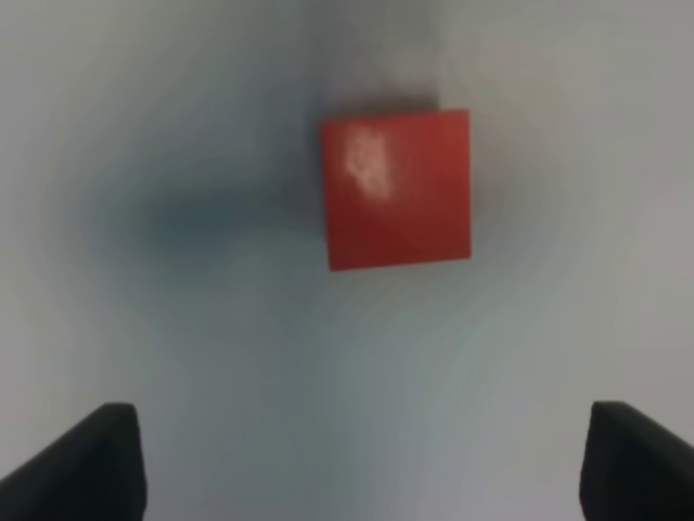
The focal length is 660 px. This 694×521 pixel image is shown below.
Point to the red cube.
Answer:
(400, 188)

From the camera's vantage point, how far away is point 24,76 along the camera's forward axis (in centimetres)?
19.4

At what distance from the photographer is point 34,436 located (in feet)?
0.704

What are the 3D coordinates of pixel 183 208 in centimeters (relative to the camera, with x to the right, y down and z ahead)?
(-5.2, -1.7, 20.3)

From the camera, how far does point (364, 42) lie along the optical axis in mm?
199

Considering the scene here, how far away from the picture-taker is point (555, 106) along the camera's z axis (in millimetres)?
208

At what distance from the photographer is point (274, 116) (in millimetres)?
201

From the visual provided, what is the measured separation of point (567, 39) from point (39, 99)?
160 mm

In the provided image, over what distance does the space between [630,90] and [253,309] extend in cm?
13.8

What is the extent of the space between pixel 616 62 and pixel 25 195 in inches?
7.32

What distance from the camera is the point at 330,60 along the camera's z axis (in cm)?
19.9

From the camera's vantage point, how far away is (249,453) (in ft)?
0.742

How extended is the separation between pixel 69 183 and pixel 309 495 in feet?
0.429

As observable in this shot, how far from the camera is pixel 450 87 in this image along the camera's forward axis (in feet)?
0.670

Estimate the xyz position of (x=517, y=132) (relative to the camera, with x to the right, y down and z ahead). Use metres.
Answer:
(0.052, -0.042, 0.209)
